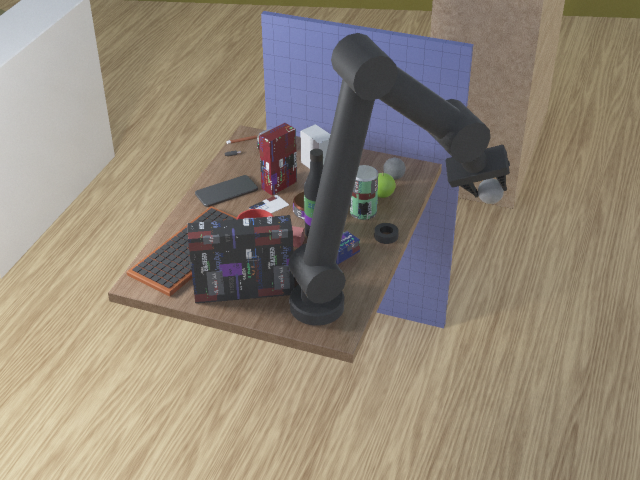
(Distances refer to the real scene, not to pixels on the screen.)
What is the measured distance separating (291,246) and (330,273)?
0.118 metres

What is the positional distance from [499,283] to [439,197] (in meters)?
0.616

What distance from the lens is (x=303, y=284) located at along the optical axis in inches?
81.86

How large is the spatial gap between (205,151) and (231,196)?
1.620 metres

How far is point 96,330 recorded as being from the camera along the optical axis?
128.30 inches

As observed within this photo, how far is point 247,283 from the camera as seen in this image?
2179 millimetres

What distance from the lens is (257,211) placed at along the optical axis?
228.7 cm

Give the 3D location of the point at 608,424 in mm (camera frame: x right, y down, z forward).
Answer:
(851, 544, 2936)

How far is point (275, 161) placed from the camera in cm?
245.7

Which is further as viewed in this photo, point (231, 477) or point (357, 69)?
point (231, 477)

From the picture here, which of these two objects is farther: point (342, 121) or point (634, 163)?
point (634, 163)

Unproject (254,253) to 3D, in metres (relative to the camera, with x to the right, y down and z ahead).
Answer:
(-0.140, 0.029, 2.129)

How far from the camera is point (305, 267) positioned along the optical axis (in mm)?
2082

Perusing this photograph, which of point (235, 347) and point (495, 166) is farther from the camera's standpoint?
point (235, 347)

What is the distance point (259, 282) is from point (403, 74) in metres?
0.586

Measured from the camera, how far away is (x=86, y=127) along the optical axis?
3786 millimetres

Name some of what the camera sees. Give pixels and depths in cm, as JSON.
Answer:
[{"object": "can", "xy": [365, 193], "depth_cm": 237.5}]

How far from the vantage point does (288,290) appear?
220.7cm
